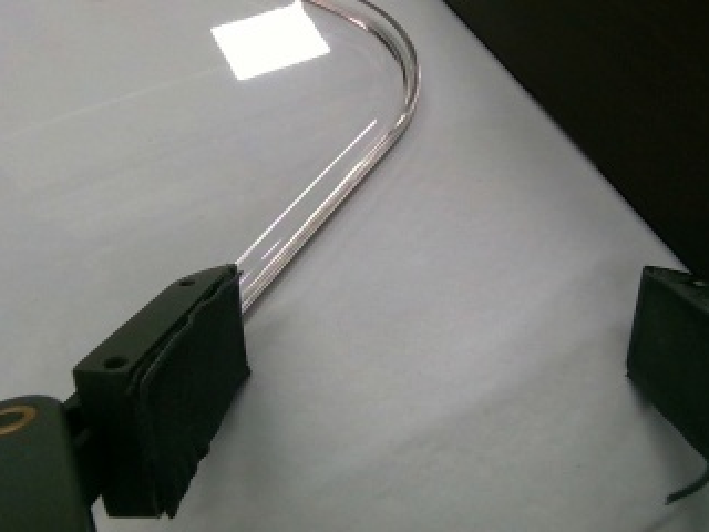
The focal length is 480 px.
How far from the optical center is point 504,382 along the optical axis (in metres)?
0.10

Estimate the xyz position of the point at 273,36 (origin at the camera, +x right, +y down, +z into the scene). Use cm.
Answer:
(-2.6, -7.5, 15.9)

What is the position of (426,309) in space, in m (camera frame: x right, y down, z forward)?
(0.017, 0.010, 0.111)

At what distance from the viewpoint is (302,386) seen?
4.14 inches

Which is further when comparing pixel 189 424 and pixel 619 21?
pixel 619 21

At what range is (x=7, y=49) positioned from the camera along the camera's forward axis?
0.16 metres

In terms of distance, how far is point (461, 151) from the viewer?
13.1cm

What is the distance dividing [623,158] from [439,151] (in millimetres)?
47

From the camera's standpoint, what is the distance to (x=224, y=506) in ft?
0.31

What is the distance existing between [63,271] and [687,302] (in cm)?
13.4

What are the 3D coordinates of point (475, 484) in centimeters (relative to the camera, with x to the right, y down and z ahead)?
(2.4, 4.3, 9.3)

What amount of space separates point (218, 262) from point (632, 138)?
0.10 meters

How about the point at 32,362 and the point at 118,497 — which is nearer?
the point at 118,497

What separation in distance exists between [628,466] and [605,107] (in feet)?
0.27

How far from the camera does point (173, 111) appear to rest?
146 mm

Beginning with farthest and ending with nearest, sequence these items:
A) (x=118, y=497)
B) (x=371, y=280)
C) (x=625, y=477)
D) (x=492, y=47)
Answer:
(x=492, y=47) > (x=371, y=280) > (x=625, y=477) > (x=118, y=497)

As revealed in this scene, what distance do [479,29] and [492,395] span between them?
4.48 inches

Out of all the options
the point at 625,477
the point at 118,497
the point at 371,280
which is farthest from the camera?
the point at 371,280

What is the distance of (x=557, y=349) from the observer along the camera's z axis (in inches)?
4.08

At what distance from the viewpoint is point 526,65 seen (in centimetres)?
13.4

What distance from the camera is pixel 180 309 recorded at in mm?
76

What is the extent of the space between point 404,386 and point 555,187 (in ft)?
0.22

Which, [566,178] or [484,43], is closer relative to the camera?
[566,178]
